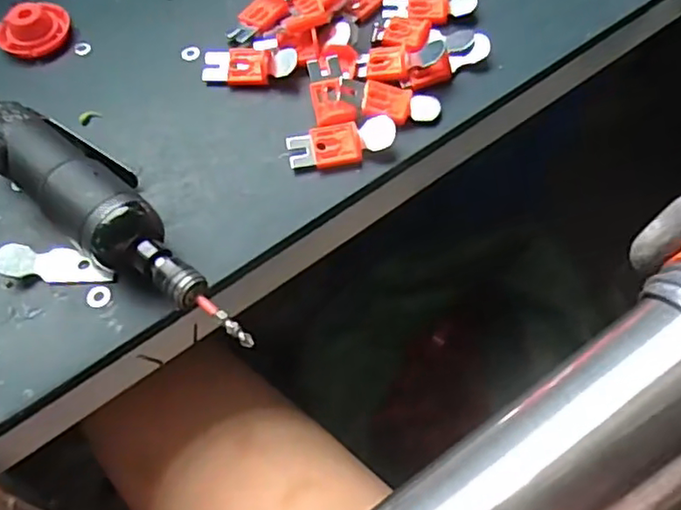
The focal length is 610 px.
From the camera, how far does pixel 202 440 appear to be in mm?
358

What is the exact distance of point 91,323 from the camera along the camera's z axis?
31.7 centimetres

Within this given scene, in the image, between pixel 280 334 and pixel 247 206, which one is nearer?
pixel 247 206

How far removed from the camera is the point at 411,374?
672mm

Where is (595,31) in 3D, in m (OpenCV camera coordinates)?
(0.171, -0.150, 0.411)

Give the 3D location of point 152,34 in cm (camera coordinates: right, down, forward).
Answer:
(-13.1, -15.4, 42.7)

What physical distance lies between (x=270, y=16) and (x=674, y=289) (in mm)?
326

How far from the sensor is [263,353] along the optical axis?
75.3 cm

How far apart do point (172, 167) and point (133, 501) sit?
205 millimetres

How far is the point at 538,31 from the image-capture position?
0.410 metres

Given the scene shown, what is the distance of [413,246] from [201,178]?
15.03 inches

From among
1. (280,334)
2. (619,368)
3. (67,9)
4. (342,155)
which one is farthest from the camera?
(280,334)

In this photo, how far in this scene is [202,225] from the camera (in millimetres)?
346

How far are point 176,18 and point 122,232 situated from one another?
0.198 m

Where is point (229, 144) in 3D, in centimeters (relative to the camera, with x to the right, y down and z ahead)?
(-6.8, -6.8, 37.7)

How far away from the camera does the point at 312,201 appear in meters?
0.354

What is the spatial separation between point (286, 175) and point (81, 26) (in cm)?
20.1

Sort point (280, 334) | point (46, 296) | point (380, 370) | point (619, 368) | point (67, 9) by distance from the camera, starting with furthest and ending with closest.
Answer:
point (280, 334) → point (380, 370) → point (67, 9) → point (46, 296) → point (619, 368)

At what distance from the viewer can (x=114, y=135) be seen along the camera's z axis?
37.9 centimetres

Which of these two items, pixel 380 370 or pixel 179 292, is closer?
pixel 179 292

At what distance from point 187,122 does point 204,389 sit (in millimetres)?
166

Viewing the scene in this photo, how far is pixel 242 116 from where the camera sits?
0.387 meters

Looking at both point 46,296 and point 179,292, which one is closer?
point 179,292
